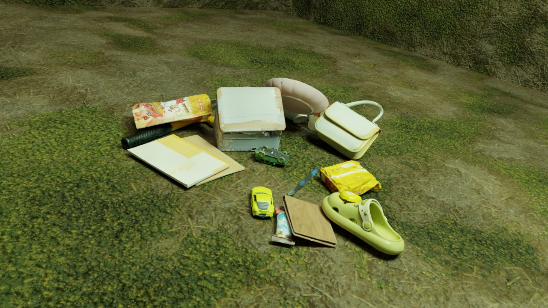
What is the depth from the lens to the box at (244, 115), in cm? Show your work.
Opposite edges: (213, 125), (285, 125)
Physical span across the view ≈ 19.6 cm
Apparent span = 285 - 213 = 72 px
Focal length ≈ 390 px
Distance from the camera = focal length * physical span / apparent span = 390 * 19.6 / 72 = 106.2 cm
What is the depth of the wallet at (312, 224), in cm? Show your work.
Opposite edges: (283, 196), (335, 246)
Physical span across the view ≈ 14.6 cm
Apparent span = sqrt((335 - 283)^2 + (246 - 196)^2) = 72 px
Distance from the camera = focal length * physical span / apparent span = 390 * 14.6 / 72 = 79.1 cm
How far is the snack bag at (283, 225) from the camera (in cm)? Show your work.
Opposite edges: (281, 206), (277, 242)
Physical span across the view ≈ 7.2 cm
Apparent span = sqrt((281 - 277)^2 + (242 - 206)^2) = 36 px
Distance from the camera = focal length * physical span / apparent span = 390 * 7.2 / 36 = 78.0 cm
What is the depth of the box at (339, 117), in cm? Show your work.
Opposite edges: (313, 124), (374, 124)
Physical span across the view ≈ 19.2 cm
Apparent span = 374 - 313 = 61 px
Distance from the camera = focal length * physical span / apparent span = 390 * 19.2 / 61 = 122.8 cm
